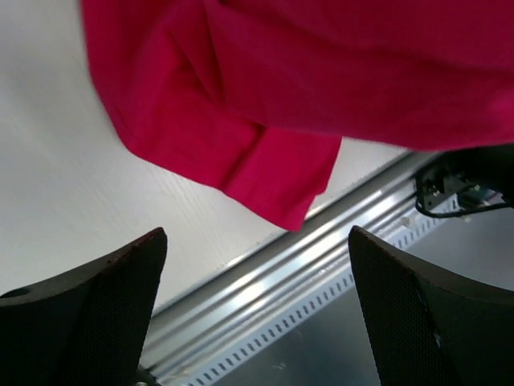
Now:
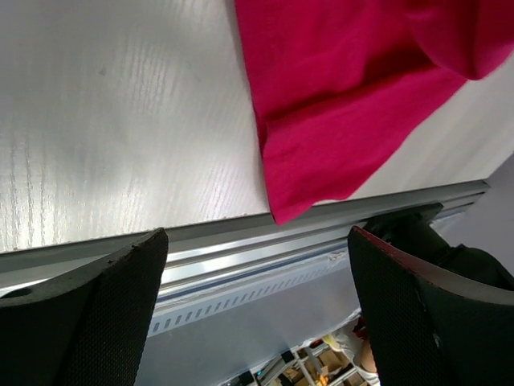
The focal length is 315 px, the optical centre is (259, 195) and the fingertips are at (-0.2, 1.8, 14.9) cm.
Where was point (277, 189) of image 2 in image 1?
[267, 211]
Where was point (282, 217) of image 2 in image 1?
[290, 223]
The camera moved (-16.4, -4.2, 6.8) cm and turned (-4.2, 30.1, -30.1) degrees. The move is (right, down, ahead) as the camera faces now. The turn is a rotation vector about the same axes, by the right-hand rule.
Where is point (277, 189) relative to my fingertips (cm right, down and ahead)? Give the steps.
Same point in image 1: (267, 211)
Lens distortion: small
Corrected for the turn = (267, 211) rotated by (4.2, -30.1, 30.1) degrees = (91, 144)
Disparity in x = 91 - 277 = -186 px
Pixels from centre = 91 - 259 = -168 px
Depth = (focal length × move right - pixels from centre × move ahead) / disparity = (315 × (-16.4) - (-168) × 6.8) / (-186) = (-5166 - (-1142.4)) / (-186) = -4023.6 / (-186) = 21.6 cm
Right of the camera = (x - centre x) × depth / focal length = (277 - 259) × 21.6 / 315 = 1.2 cm
Down from the camera = (y - centre y) × depth / focal length = (189 - 195) × 21.6 / 315 = -0.4 cm
From the fingertips = (right, down, depth) - fingertips = (1.2, -0.4, 21.6) - (-0.2, 1.8, 14.9) = (1.4, -2.2, 6.7) cm
Would closing now pinch that exact spot? no
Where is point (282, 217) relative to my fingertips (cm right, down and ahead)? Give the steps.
Same point in image 1: (290, 223)
Lens distortion: small
Corrected for the turn = (290, 223) rotated by (4.2, -30.1, 30.1) degrees = (110, 169)
Disparity in x = 110 - 282 = -172 px
Pixels from centre = 110 - 259 = -149 px
Depth = (focal length × move right - pixels from centre × move ahead) / disparity = (315 × (-16.4) - (-149) × 6.8) / (-172) = (-5166 - (-1013.2)) / (-172) = -4152.8 / (-172) = 24.1 cm
Right of the camera = (x - centre x) × depth / focal length = (282 - 259) × 24.1 / 315 = 1.8 cm
Down from the camera = (y - centre y) × depth / focal length = (217 - 195) × 24.1 / 315 = 1.7 cm
From the fingertips = (right, down, depth) - fingertips = (1.8, 1.7, 24.1) - (-0.2, 1.8, 14.9) = (2.0, -0.1, 9.2) cm
Would closing now pinch that exact spot? no
